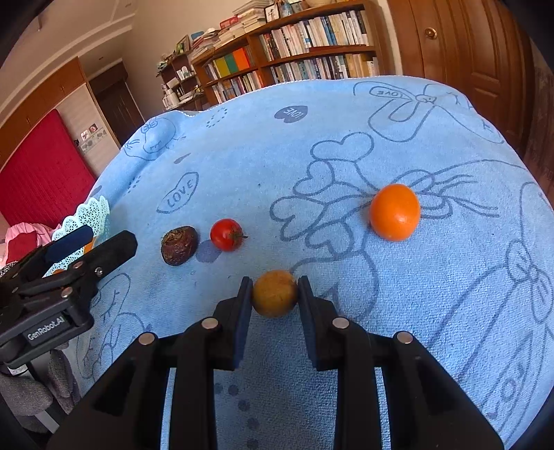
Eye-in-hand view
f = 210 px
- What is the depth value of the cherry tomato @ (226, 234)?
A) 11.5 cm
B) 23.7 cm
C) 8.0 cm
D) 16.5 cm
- D
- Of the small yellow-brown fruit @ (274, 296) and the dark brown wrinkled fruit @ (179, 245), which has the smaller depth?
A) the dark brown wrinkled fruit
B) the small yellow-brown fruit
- B
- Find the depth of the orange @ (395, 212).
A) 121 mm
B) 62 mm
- A
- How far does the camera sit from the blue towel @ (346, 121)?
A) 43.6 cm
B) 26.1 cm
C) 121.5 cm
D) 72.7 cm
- B
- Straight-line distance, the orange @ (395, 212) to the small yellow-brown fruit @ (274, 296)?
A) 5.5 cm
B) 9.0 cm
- B
